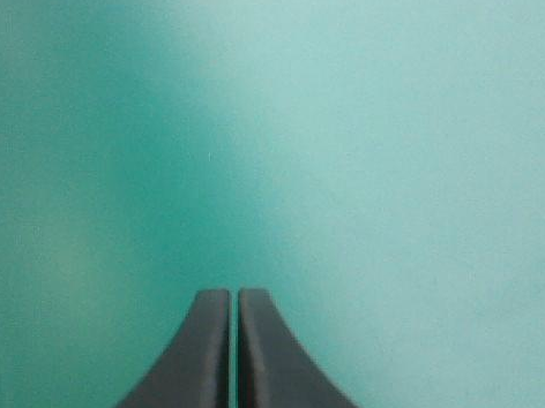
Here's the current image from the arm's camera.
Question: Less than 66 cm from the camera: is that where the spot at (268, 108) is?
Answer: Yes

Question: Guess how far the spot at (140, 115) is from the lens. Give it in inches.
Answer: 17.8 in

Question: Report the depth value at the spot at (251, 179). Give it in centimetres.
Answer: 41.0 cm

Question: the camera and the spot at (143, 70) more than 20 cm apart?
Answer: Yes

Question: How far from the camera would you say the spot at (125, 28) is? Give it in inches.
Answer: 19.3 in

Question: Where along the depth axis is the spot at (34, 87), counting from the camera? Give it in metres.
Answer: 0.488 m

